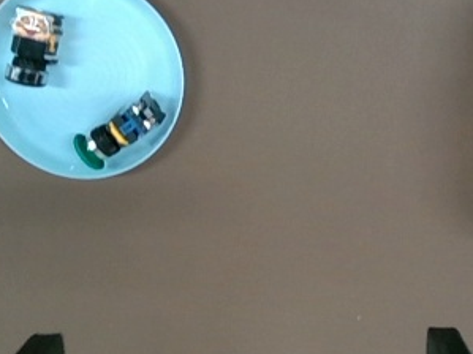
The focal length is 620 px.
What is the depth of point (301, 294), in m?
0.611
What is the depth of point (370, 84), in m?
0.569
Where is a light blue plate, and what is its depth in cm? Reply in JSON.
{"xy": [119, 54], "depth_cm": 55.8}
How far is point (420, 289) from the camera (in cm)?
61.1
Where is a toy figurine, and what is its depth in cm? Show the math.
Position in the image: (144, 114)
Opposite edges: (79, 157), (160, 107)
Apparent size = √((160 − 79)² + (157 − 107)²) = 95 px
Physical size ≈ 8.4 cm
Depth = focal length × physical size ÷ apparent size = 620 × 8.4 ÷ 95 = 54.8 cm
